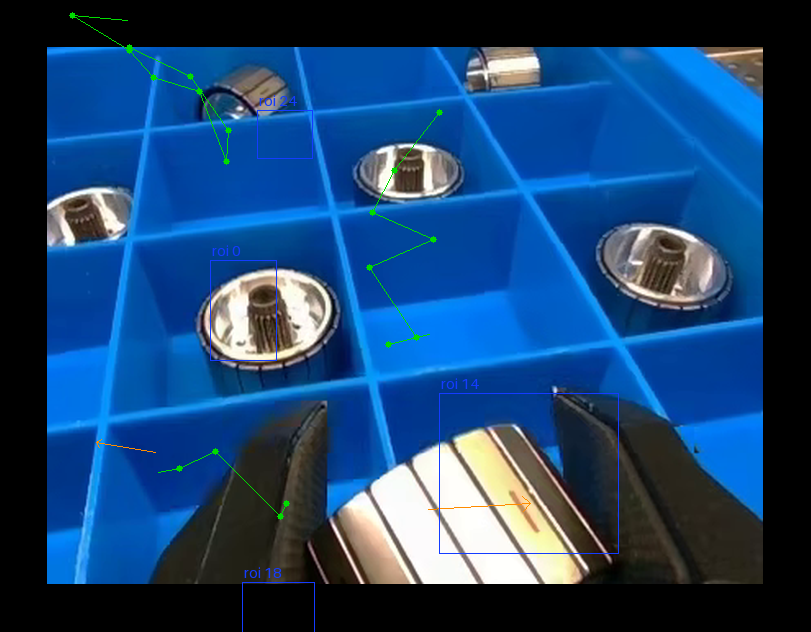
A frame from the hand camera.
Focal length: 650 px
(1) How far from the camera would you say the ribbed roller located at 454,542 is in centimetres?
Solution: 7.8 cm
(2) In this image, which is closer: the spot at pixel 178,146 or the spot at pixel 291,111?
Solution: The spot at pixel 178,146
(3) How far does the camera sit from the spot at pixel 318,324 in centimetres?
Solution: 15.8 cm
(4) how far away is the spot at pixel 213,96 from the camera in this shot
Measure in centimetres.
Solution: 22.4 cm
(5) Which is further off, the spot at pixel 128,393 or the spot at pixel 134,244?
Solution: The spot at pixel 134,244
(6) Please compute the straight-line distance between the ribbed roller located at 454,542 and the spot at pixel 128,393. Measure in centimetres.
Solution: 8.8 cm
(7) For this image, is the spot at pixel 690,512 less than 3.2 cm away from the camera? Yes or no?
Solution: No
